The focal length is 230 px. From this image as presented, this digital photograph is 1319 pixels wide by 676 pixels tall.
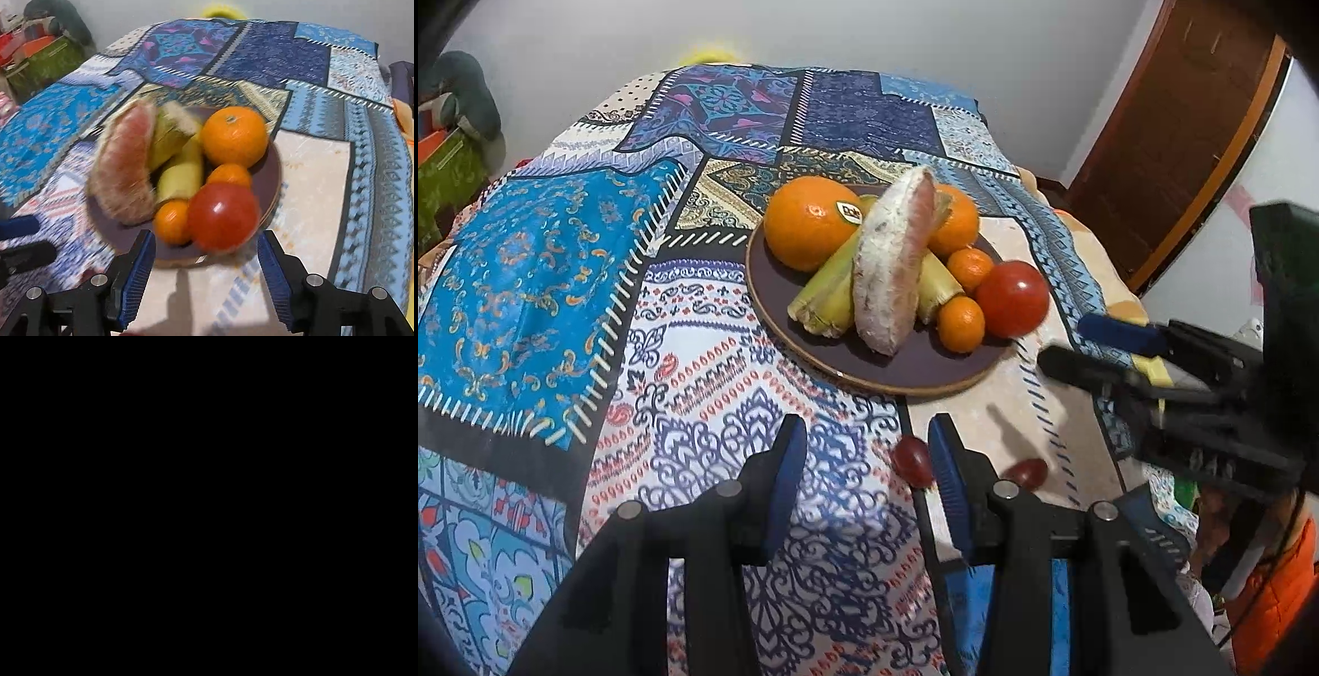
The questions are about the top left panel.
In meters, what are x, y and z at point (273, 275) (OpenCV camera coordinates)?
(0.029, 0.045, 0.088)

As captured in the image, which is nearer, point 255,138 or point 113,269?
point 113,269

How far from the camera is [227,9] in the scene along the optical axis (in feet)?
3.393

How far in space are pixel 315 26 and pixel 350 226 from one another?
46.9 centimetres

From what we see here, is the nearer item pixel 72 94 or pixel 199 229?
pixel 199 229

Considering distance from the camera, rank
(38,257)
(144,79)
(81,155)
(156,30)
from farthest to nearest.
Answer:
(156,30) > (144,79) > (81,155) > (38,257)

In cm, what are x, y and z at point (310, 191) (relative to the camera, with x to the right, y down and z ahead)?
(9.7, 2.1, 19.9)

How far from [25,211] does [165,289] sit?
0.682 feet

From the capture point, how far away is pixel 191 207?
0.152 meters

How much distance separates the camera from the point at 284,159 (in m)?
0.229

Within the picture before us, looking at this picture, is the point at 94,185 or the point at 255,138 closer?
the point at 94,185

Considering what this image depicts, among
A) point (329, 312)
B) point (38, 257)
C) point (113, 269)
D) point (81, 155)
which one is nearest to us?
point (329, 312)

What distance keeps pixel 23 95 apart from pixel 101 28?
705mm

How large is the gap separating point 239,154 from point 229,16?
1.199 meters

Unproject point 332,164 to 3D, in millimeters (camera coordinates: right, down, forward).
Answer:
(129, -4, 214)

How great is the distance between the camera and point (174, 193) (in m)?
0.175

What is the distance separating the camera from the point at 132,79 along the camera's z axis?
36.0 centimetres

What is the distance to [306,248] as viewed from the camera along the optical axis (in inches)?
6.61

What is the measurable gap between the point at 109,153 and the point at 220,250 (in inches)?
4.02

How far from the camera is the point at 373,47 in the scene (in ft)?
1.181

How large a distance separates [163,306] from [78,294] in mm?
104

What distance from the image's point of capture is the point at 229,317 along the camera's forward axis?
14.0cm

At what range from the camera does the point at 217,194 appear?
144 millimetres
